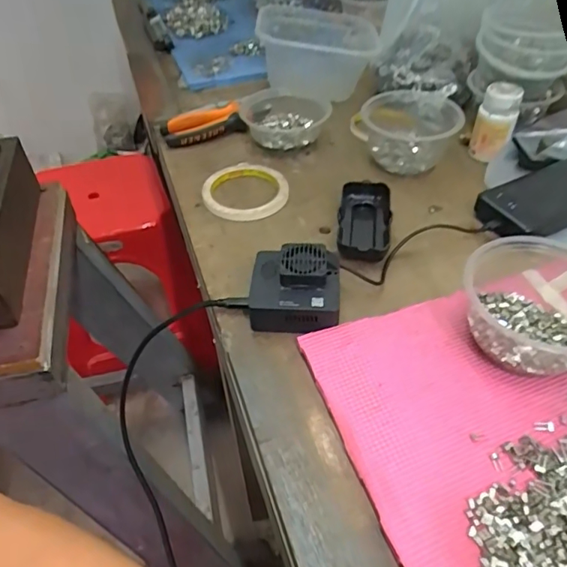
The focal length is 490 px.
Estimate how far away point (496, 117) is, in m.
0.573
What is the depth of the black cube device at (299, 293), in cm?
44.0
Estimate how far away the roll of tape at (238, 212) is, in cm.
57.7
